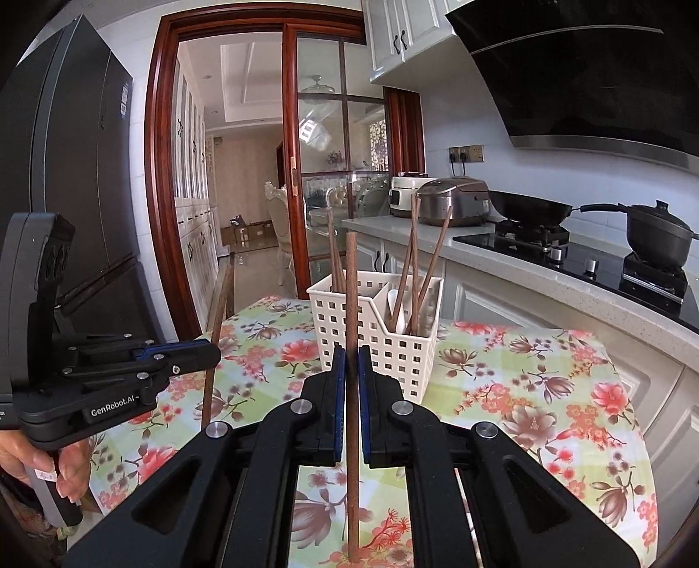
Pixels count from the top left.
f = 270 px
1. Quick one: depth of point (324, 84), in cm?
128.8 centimetres.
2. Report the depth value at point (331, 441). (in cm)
6.9 centimetres.
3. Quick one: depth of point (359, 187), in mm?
1612 millimetres.
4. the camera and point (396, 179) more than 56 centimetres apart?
Yep.
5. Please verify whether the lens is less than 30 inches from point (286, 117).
Nope.
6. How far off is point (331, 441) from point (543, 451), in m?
0.301 metres.
